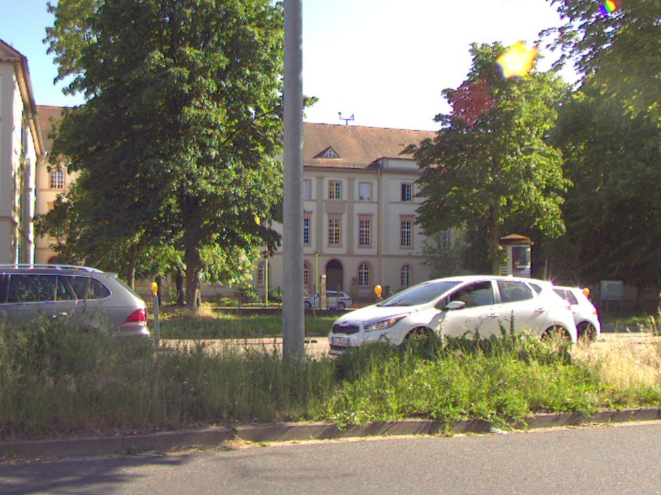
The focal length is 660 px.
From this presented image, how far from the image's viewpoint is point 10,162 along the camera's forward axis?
32987 millimetres

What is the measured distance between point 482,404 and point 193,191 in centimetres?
1838

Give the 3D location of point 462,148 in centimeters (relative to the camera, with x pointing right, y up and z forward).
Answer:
(560, 413, 3081)

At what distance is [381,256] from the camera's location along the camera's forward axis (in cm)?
6592

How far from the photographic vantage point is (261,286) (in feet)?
201

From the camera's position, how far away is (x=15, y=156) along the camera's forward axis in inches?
1429

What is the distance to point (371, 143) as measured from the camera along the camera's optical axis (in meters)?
70.7

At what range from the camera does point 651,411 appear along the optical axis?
8.14 metres

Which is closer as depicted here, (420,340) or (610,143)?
(420,340)

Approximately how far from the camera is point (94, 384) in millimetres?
5591

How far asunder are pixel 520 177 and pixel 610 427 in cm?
2396

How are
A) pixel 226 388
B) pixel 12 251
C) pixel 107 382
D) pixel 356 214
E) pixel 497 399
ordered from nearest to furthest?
1. pixel 107 382
2. pixel 226 388
3. pixel 497 399
4. pixel 12 251
5. pixel 356 214

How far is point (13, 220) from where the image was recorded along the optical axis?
34256mm

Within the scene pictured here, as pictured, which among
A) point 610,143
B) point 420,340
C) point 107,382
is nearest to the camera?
point 107,382

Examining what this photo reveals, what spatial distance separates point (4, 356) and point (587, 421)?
5995 millimetres

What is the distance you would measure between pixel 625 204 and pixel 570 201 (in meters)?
3.05

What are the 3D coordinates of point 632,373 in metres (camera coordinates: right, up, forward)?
(3.62, -1.50, 8.87)

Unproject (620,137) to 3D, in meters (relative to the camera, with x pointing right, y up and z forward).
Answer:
(16.45, 6.04, 42.50)

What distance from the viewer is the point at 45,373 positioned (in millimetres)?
5801

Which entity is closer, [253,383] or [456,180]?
[253,383]

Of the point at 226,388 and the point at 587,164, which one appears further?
the point at 587,164

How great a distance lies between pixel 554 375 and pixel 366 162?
58847 millimetres

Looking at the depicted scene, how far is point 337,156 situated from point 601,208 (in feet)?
94.8
